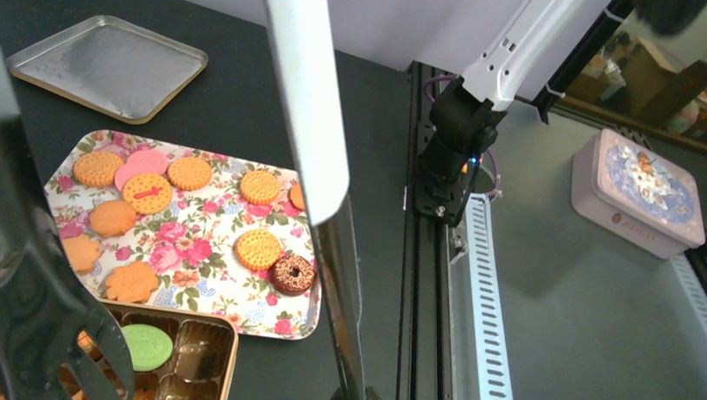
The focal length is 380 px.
Which sits closer to the camera, the spot at pixel (585, 88) or the spot at pixel (181, 248), in this frame?

The spot at pixel (181, 248)

Can you tell how far the spot at pixel (176, 175) is from the camera in cm? A rough figure will do. Spell it out.

Forty-three centimetres

Between the spot at pixel (268, 156) and the spot at pixel (415, 155), how much farther out is the latter in cm? A rough figure will do. Spell it out.

Nine centimetres

How far away from the viewer does the spot at pixel (544, 60) sit in cm? A rough figure will do. Spell it out.

Seventy-four centimetres

